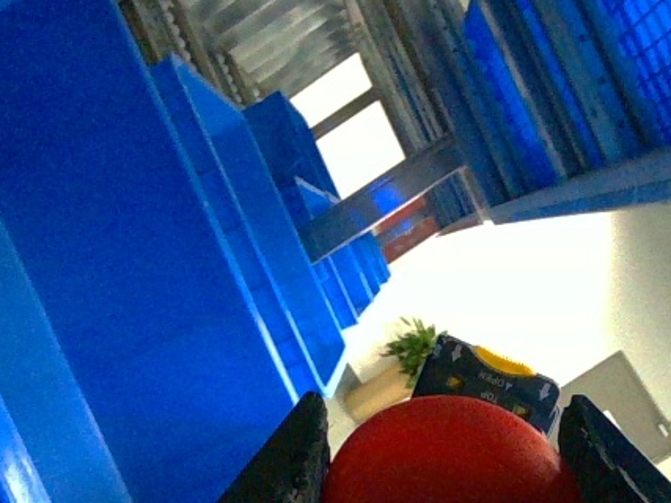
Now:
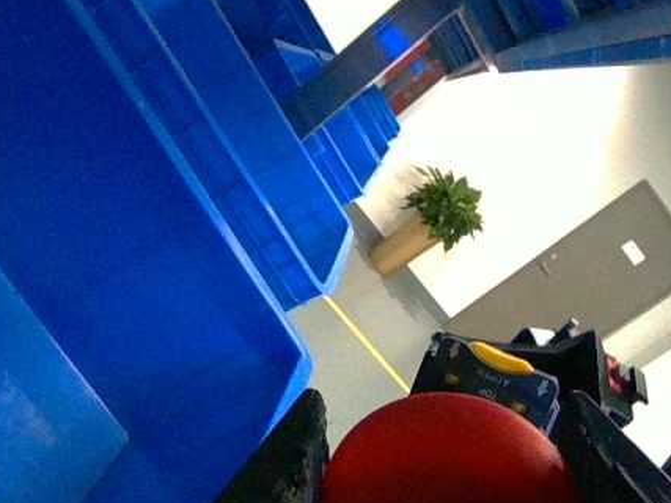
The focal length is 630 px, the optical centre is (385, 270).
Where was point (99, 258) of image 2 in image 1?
[143, 329]
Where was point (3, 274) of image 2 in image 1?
[54, 333]
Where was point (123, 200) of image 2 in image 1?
[174, 281]
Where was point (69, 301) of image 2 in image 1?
[107, 364]
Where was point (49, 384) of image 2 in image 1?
[76, 437]
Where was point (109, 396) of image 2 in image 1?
[123, 460]
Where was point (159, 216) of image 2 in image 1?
[203, 298]
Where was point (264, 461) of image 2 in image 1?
on the gripper
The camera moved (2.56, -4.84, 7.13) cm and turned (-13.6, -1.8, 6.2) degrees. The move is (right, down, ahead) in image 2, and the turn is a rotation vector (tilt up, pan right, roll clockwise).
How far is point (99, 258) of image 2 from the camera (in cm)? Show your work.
Same point in image 1: (143, 329)
Lens distortion: small
Without the rotation = (143, 329) rotated by (13.6, 1.8, -6.2) degrees = (165, 204)
Shift in x = 165 - 99 = 66 px
Pixels from centre = 165 - 385 = -220 px
Depth = (focal length · move right - pixels from centre · move ahead) / shift = (630 · 2.56 - (-220) · 7.13) / 66 = (1612.8 - (-1568.6)) / 66 = 3181.4 / 66 = 48.2 cm
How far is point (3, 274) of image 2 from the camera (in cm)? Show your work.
Same point in image 1: (54, 333)
Lens distortion: small
Without the rotation = (54, 333) rotated by (13.6, 1.8, -6.2) degrees = (80, 217)
Shift in x = 80 - 3 = 77 px
Pixels from centre = 80 - 385 = -305 px
Depth = (focal length · move right - pixels from centre · move ahead) / shift = (630 · 2.56 - (-305) · 7.13) / 77 = (1612.8 - (-2174.65)) / 77 = 3787.45 / 77 = 49.2 cm
